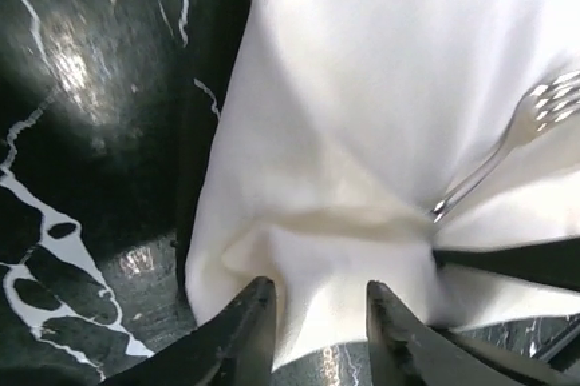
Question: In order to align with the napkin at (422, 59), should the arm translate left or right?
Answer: Right.

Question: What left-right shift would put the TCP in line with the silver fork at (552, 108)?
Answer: Right by 11.2cm.

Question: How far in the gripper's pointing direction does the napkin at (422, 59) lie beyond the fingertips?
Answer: 9.8cm.

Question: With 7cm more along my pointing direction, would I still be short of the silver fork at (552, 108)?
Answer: Yes.

